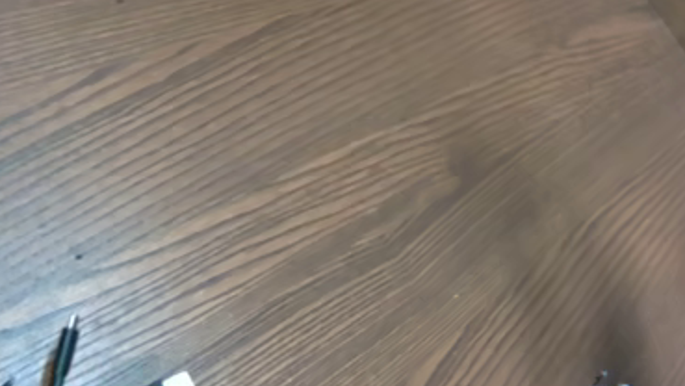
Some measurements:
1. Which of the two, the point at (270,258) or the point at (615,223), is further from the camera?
The point at (615,223)
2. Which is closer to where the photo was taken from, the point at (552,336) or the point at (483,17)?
The point at (552,336)
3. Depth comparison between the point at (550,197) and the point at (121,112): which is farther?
The point at (550,197)
